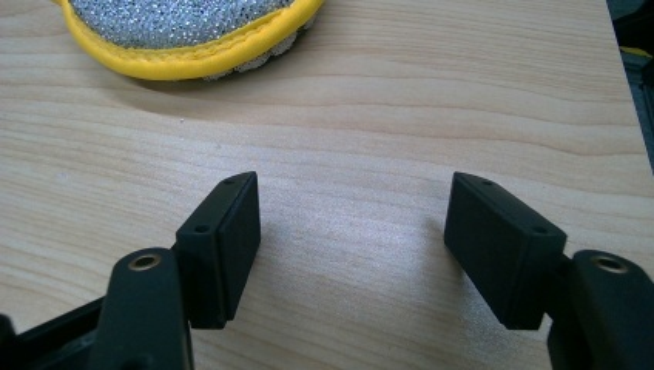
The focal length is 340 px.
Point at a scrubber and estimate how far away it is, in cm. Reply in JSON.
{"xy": [164, 40], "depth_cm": 11.9}
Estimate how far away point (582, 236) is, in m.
0.110
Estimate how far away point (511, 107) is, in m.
0.135
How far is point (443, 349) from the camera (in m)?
0.095
